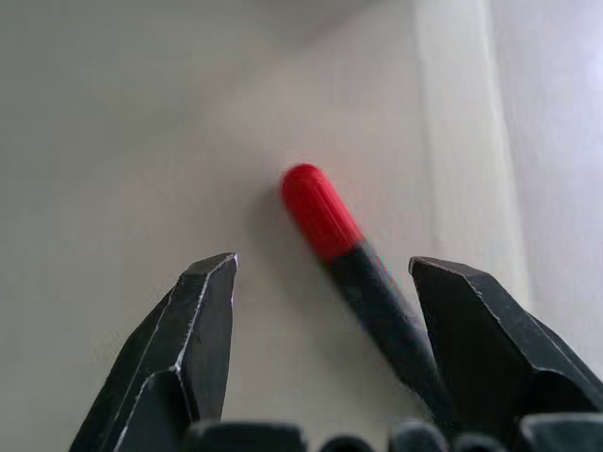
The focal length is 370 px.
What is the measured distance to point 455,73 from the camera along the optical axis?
0.177m

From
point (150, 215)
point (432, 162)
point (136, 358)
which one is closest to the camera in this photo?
point (136, 358)

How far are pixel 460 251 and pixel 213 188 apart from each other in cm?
10.3

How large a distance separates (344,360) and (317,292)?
25 millimetres

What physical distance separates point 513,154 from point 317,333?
0.133 m

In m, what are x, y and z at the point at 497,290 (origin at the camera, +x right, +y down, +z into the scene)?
(0.039, 0.013, 0.072)

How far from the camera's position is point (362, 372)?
13.1cm

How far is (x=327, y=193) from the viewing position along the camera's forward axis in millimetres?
129

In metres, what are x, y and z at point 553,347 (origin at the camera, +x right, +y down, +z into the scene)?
(0.043, 0.020, 0.061)

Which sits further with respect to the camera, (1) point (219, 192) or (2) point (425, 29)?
(2) point (425, 29)

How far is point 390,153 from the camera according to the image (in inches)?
6.00

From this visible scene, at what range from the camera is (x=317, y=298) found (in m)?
0.130

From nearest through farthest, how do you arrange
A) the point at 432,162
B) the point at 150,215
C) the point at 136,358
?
the point at 136,358 < the point at 150,215 < the point at 432,162

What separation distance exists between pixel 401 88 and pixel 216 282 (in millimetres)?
126

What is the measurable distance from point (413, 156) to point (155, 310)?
12.4cm

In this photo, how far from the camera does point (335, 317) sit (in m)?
0.132

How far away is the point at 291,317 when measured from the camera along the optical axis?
0.124 metres

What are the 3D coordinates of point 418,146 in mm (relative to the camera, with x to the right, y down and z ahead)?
(52, -34, 159)

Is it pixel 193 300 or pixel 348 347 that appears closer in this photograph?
pixel 193 300

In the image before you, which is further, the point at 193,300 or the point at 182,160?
the point at 182,160

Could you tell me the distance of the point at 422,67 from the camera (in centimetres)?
17.0

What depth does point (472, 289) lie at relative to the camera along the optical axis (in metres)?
0.072
